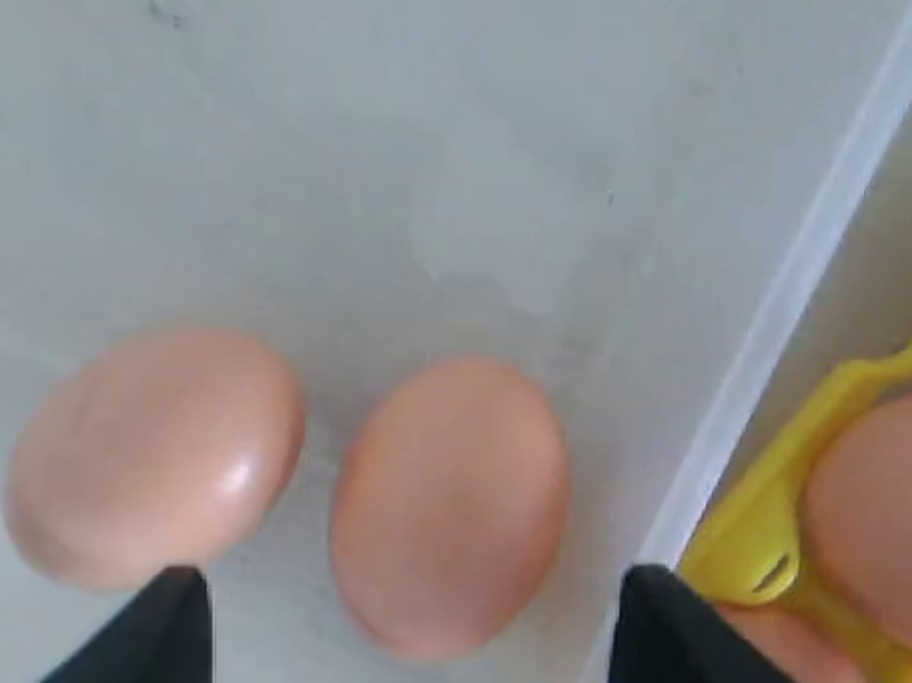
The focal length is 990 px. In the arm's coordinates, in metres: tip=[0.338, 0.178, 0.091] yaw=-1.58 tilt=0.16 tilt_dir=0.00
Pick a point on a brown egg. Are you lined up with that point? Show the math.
Brown egg: at (449, 513)
Where the gripper would land: (414, 512)
Error right in the picture ≈ 0.006 m
Error up in the picture ≈ 0.000 m
Picture right, in the arm's axes = (cos(yaw), sin(yaw)) = (cos(-1.58), sin(-1.58)) = (-0.009, -1.000)
Picture up, in the arm's axes = (-sin(yaw), cos(yaw)) = (1.000, -0.009)
Move = error right * picture right + error up * picture up = 0.006 * (-0.009, -1.000) + 0.000 * (1.000, -0.009) = (0.000, -0.006) m
New position = tip + move = (0.338, 0.178) + (0.000, -0.006) = (0.338, 0.172) m
Length of the move = sqrt(0.000^2 + (-0.006)^2) = 0.006 m
Lined up (within 0.02 m)? 0.006 < 0.02, so yes
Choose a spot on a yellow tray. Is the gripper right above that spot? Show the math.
Yellow tray: at (742, 559)
Where the gripper would land: (414, 512)
Error right in the picture ≈ 0.056 m
Error up in the picture ≈ -0.008 m
Picture right, in the arm's axes = (cos(yaw), sin(yaw)) = (cos(-1.58), sin(-1.58)) = (-0.009, -1.000)
Picture up, in the arm's axes = (-sin(yaw), cos(yaw)) = (1.000, -0.009)
Move = error right * picture right + error up * picture up = 0.056 * (-0.009, -1.000) + (-0.008) * (1.000, -0.009) = (-0.009, -0.056) m
New position = tip + move = (0.338, 0.178) + (-0.009, -0.056) = (0.329, 0.122) m
Length of the move = sqrt((-0.009)^2 + (-0.056)^2) = 0.057 m
Lined up (within 0.02 m)? 0.057 >= 0.02, so no
